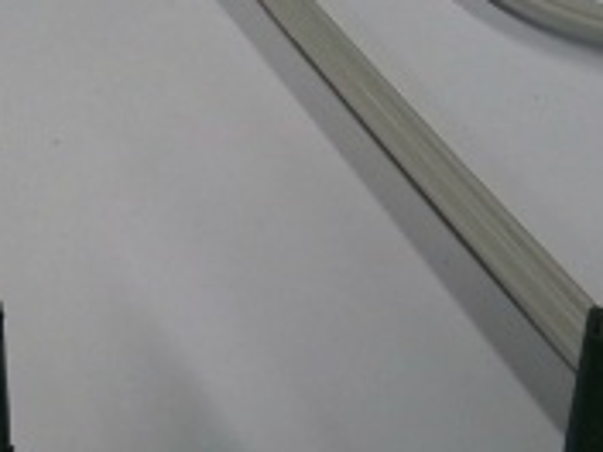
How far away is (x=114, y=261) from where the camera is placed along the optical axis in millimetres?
161

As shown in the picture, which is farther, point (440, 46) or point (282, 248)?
point (440, 46)

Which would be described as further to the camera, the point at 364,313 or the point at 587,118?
the point at 587,118

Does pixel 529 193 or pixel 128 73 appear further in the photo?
pixel 128 73

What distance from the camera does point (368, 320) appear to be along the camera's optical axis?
15.3 cm

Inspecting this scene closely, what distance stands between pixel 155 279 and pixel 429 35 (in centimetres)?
9.7

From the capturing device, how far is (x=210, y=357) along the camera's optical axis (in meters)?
0.148

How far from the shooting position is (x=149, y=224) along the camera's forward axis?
167mm

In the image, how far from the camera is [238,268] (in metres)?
0.161

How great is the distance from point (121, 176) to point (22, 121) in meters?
0.034

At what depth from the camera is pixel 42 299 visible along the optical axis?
0.511 feet

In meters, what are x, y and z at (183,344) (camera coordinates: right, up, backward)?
(-0.024, -0.024, -0.150)

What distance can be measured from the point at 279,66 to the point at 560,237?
8.0cm

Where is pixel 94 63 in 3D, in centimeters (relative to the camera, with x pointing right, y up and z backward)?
(-5.6, 4.3, -19.8)

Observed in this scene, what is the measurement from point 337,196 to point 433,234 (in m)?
0.023

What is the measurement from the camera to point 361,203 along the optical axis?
6.68 inches

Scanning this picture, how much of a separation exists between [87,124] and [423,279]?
9.1 cm

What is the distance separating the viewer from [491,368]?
5.77 inches

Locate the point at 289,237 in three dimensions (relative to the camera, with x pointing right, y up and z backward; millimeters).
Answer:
(-3, -3, -165)

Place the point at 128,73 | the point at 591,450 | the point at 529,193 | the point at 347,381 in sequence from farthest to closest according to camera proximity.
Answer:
the point at 128,73
the point at 529,193
the point at 347,381
the point at 591,450

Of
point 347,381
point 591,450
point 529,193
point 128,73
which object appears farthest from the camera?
point 128,73

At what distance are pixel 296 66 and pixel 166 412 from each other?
0.097m

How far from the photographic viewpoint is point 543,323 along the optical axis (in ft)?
0.491
